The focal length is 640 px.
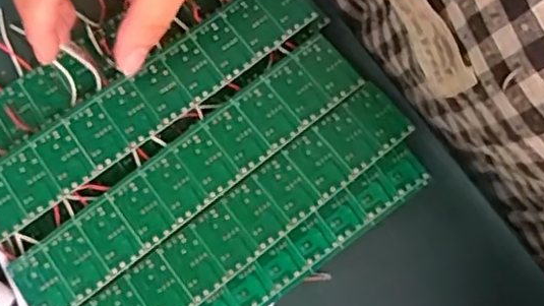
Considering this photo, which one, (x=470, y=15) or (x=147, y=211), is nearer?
(x=470, y=15)

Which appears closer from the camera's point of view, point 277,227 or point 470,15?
point 470,15

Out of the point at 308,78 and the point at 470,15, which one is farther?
the point at 308,78

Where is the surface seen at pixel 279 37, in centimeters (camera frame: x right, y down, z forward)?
(0.4, -6.2, 34.1)

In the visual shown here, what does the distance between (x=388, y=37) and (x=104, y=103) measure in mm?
151

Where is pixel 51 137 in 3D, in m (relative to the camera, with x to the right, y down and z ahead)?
(-0.114, -0.008, 0.329)

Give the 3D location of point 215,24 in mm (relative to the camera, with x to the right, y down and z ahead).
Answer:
(-31, -70, 346)

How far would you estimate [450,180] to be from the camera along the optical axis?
0.355 m

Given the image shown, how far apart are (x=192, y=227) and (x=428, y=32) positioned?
0.150m

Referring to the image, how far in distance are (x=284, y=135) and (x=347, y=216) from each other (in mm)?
54

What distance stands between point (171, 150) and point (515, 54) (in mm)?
181

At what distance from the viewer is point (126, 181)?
0.328 m

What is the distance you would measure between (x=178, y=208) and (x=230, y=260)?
37 millimetres

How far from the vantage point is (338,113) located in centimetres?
33.7

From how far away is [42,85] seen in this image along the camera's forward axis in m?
0.358

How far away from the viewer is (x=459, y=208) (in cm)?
35.2

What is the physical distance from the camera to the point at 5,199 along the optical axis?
0.319m

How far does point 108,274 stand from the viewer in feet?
1.038

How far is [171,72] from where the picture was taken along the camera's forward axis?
13.37 inches

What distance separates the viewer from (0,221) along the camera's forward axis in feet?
1.036

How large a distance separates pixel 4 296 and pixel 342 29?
23.9cm
